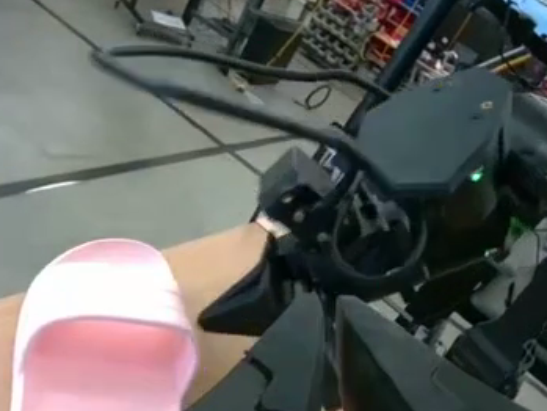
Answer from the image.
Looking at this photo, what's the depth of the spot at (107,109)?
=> I'd say 2938 millimeters.
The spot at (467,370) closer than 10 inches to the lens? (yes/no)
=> no
